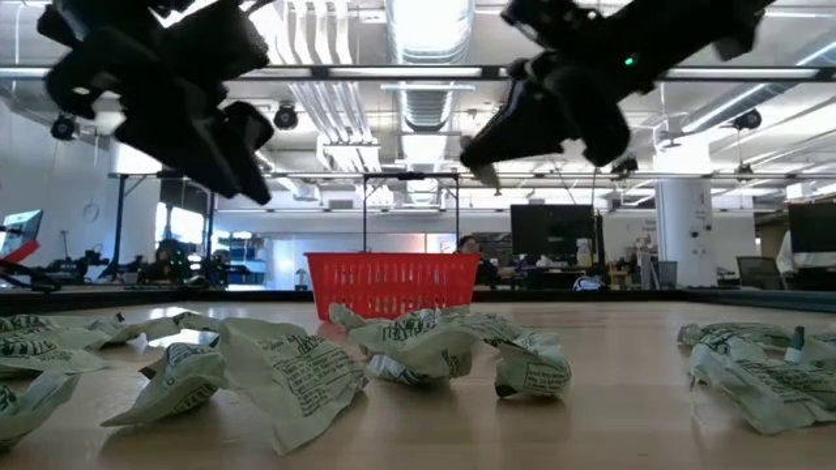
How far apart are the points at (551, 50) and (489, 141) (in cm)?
8.0
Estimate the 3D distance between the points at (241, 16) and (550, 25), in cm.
21.9
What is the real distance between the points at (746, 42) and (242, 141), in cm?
37.4
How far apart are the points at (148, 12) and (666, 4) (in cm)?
37.7
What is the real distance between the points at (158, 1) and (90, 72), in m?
0.133
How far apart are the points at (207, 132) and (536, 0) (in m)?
0.236
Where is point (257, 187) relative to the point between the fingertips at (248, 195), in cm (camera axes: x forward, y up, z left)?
2.1, 0.8, 0.1
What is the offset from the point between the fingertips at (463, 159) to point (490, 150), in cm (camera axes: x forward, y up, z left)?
-1.6, 0.4, -2.0
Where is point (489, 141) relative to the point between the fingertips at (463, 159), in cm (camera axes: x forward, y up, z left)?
-1.9, 1.1, -1.8
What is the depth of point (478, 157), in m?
0.344
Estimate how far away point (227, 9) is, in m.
0.302
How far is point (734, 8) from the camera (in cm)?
28.1
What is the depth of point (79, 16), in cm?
31.1
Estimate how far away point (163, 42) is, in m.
0.299
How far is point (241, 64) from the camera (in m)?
0.336
